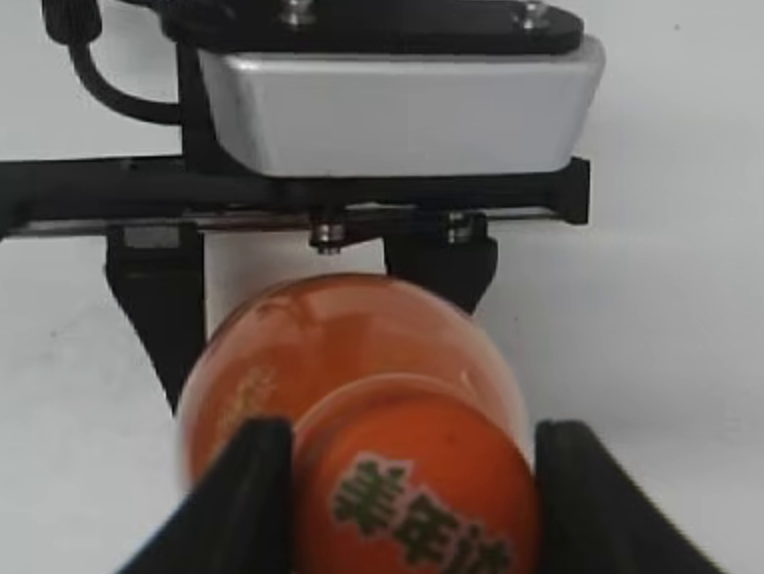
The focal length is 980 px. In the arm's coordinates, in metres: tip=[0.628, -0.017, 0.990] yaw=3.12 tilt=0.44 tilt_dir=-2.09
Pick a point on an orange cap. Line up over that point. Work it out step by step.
Orange cap: pixel (417, 543)
Going straight down, the gripper lands at: (416, 504)
Error right in the image ≈ -0.003 m
Error up in the image ≈ 0.000 m
Image right, in the arm's axes = (cos(yaw), sin(yaw)) = (cos(3.12), sin(3.12)) = (-1.000, 0.022)
Image up, in the arm's axes = (-sin(yaw), cos(yaw)) = (-0.022, -1.000)
Move = error right × image right + error up × image up = -0.003 × (-1.000, 0.022) + 0.000 × (-0.022, -1.000) = (0.003, 0.000) m
Target = tip + move = (0.628, -0.017) + (0.003, 0.000) = (0.631, -0.017) m
Distance to move = √(0.003² + 0.000²) = 0.003 m
Lined up to begin with (within 0.02 m)? 0.003 < 0.02, so yes
